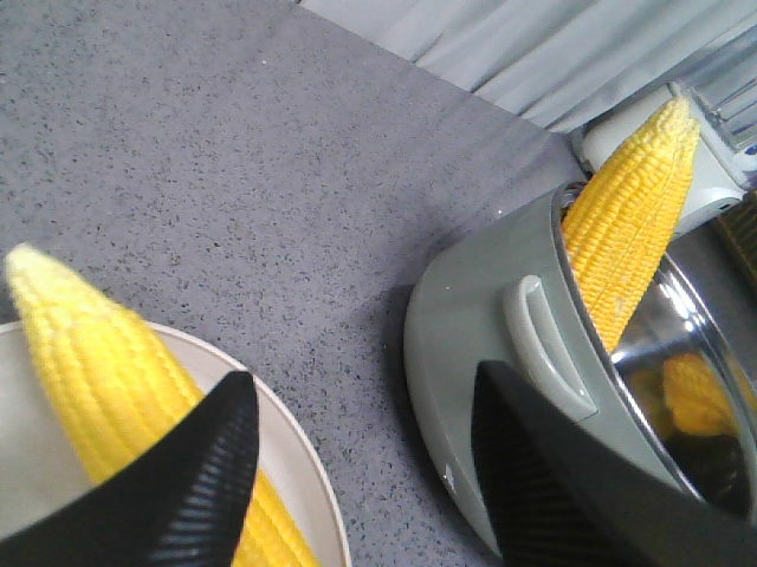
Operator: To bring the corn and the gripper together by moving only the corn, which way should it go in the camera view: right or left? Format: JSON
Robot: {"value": "left"}
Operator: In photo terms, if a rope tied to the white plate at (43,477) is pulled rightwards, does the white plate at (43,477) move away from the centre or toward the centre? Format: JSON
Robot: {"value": "toward the centre"}
